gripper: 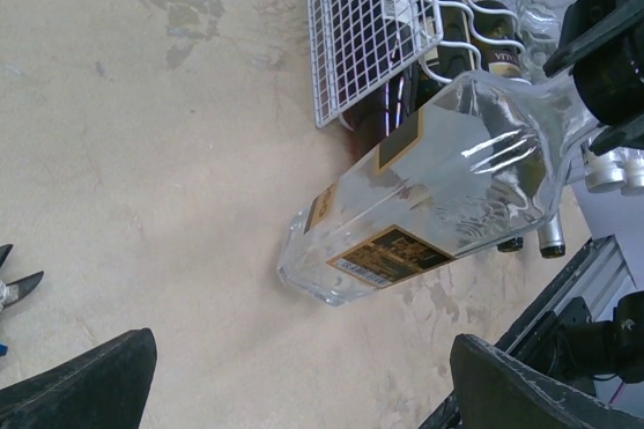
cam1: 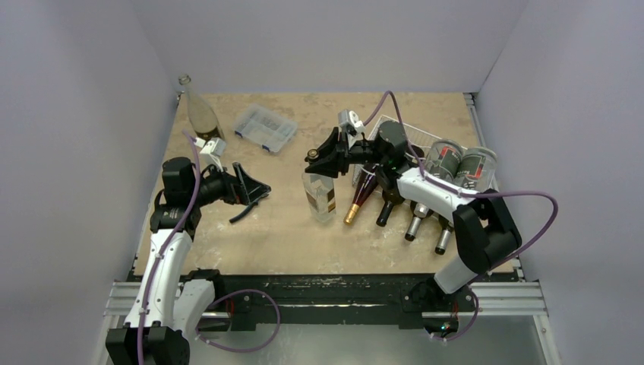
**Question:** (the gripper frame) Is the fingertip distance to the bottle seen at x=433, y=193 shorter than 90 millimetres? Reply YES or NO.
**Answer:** NO

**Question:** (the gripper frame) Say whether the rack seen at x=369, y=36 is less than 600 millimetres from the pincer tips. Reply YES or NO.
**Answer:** YES

